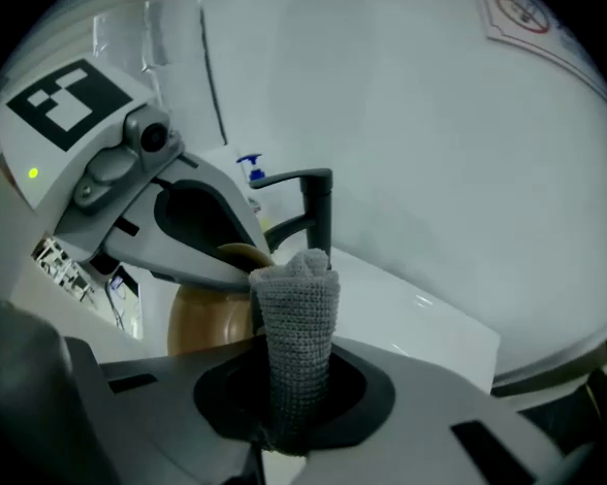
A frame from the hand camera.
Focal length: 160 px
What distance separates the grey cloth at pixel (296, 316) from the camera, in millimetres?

68mm

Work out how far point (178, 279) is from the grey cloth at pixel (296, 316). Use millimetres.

68mm

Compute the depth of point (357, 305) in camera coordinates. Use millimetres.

235mm

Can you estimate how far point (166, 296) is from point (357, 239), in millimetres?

479mm

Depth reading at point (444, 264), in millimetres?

193mm

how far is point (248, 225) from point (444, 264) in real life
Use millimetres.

277mm

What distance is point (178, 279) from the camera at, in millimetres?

71mm

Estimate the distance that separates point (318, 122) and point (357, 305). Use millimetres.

323mm

